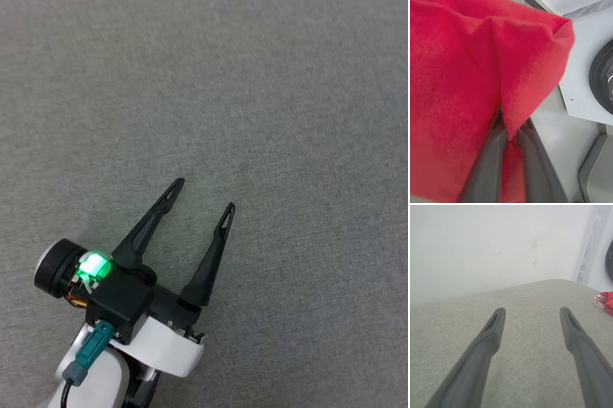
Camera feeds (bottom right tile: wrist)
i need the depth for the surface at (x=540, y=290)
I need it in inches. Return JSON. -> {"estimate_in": 16.0}
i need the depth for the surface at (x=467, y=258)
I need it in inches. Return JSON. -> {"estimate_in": 20.3}
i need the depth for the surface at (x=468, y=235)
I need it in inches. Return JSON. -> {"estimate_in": 19.0}
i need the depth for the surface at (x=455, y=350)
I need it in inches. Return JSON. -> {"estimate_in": 7.8}
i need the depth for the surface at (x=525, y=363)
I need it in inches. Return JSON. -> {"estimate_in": 7.1}
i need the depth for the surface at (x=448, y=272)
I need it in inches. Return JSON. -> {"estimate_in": 19.8}
